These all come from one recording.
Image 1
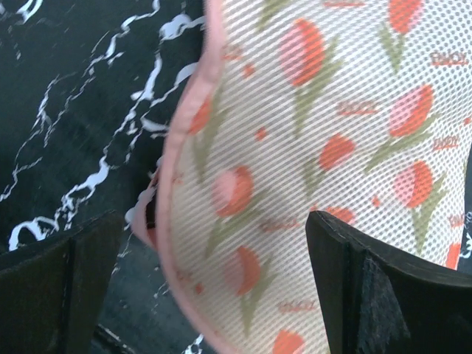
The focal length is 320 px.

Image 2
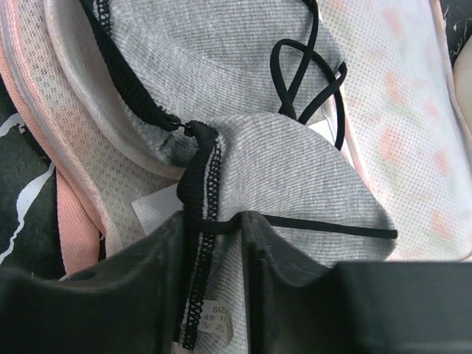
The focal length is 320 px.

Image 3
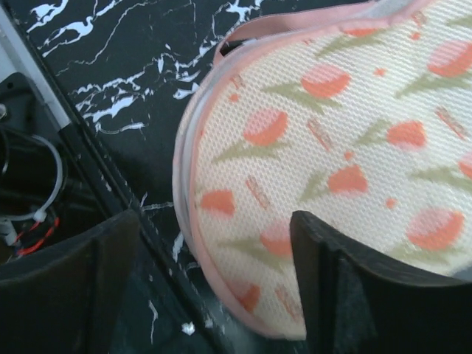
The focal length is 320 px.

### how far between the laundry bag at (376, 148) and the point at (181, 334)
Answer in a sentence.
distance from the laundry bag at (376, 148) to the point at (181, 334) is roughly 17.4 cm

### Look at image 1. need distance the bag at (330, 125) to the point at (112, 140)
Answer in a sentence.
The distance separating the bag at (330, 125) and the point at (112, 140) is roughly 13.6 cm.

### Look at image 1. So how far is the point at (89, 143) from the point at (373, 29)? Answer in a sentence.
The estimated distance from the point at (373, 29) to the point at (89, 143) is 17.6 cm.

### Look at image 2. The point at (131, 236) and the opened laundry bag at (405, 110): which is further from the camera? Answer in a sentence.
Checking the point at (131, 236) against the opened laundry bag at (405, 110), the farther from the camera turns out to be the opened laundry bag at (405, 110).

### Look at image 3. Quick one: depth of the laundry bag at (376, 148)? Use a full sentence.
The distance from the camera to the laundry bag at (376, 148) comes out to 19.3 cm.

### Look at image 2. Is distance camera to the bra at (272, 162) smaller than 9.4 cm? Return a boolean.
false

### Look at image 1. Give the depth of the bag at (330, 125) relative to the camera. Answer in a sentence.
Measured from the camera, the bag at (330, 125) is 16.5 cm away.

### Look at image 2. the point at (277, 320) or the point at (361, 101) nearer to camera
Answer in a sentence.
Of the point at (277, 320) and the point at (361, 101), the one in front from the camera's view is the point at (277, 320).

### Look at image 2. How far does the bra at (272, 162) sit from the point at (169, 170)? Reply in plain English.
Straight-line distance, the point at (169, 170) to the bra at (272, 162): 4.9 cm.

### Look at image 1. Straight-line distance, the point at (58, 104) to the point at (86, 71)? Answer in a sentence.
The estimated distance from the point at (86, 71) to the point at (58, 104) is 2.8 cm.

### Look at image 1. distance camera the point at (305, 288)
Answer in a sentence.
The camera is separated from the point at (305, 288) by 18.6 cm.

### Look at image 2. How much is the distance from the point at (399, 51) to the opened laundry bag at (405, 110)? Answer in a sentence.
Going straight from the point at (399, 51) to the opened laundry bag at (405, 110) covers 4.9 cm.

